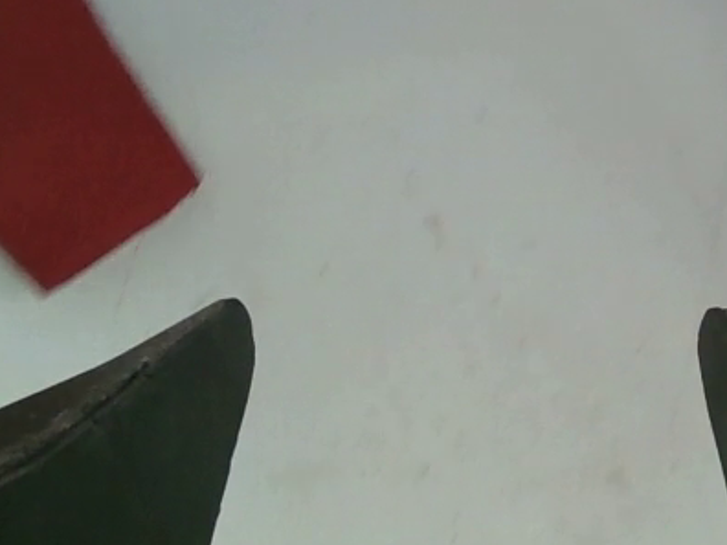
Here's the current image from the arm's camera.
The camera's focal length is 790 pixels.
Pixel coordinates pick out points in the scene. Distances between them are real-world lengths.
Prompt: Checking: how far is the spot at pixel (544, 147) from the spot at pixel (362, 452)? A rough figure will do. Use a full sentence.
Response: The segment joining the spot at pixel (544, 147) and the spot at pixel (362, 452) has a length of 194 mm.

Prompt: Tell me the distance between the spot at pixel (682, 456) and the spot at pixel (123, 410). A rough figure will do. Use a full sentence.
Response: Taking depth into account, the spot at pixel (682, 456) and the spot at pixel (123, 410) are 399 mm apart.

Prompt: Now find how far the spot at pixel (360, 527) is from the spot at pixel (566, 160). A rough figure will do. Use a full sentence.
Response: In the real scene, the spot at pixel (566, 160) and the spot at pixel (360, 527) are separated by 226 mm, point to point.

